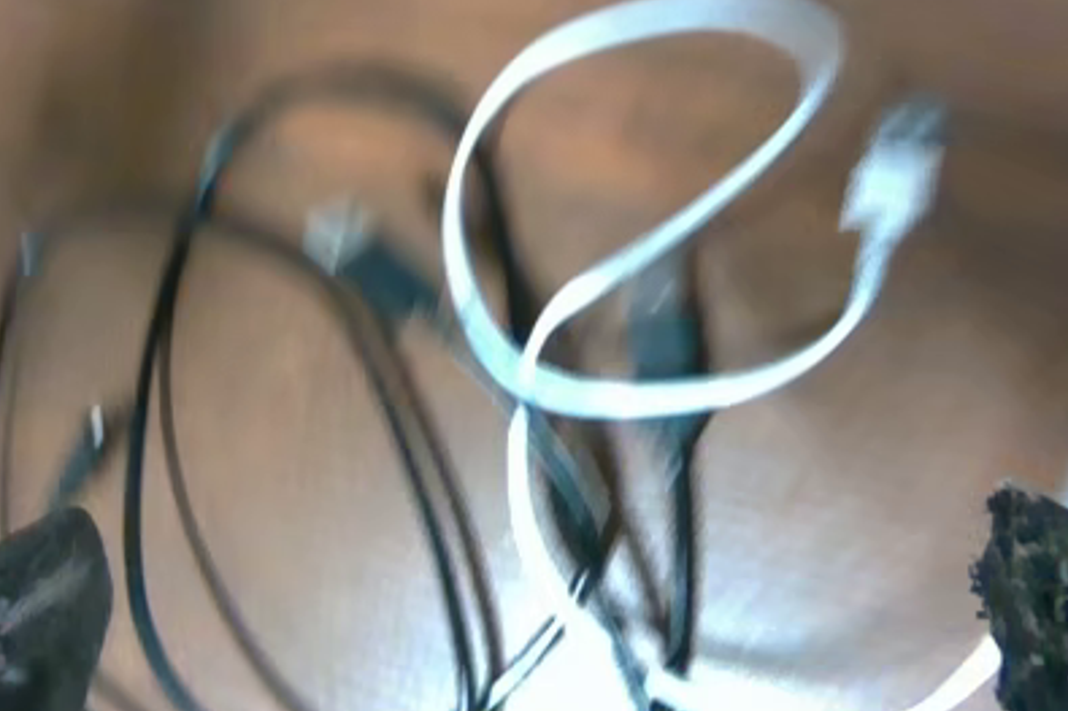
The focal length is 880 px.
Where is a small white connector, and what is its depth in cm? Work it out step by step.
Pixel: (893, 182)
Endpoints: (875, 245), (917, 96)
Span in the image = √((917 − 875)² + (245 − 96)²) = 155 px
True span ≈ 3.3 cm
Distance from the camera = focal length × true span ÷ span in the image = 880 × 3.3 ÷ 155 = 18.7 cm
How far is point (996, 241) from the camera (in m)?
0.17
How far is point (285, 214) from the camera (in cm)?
24.8
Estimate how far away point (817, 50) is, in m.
0.19
